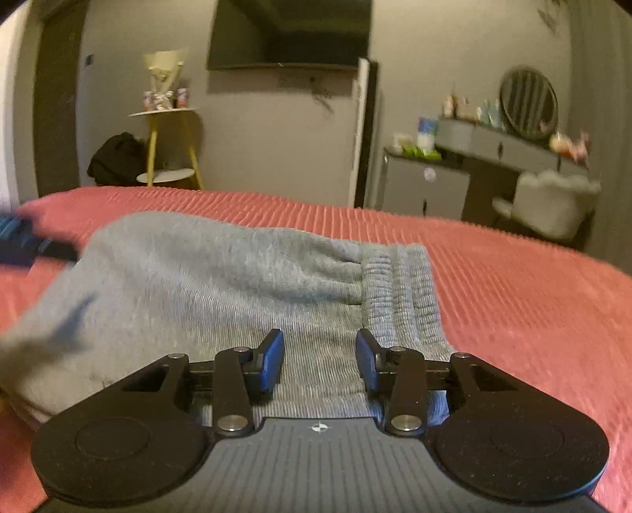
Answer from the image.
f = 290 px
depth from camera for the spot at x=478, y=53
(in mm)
1172 mm
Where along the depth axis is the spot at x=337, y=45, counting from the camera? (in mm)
1303 mm
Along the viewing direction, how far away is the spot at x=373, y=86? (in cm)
119.9 cm
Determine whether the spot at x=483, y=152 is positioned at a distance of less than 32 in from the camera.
no
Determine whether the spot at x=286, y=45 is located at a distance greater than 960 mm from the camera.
yes
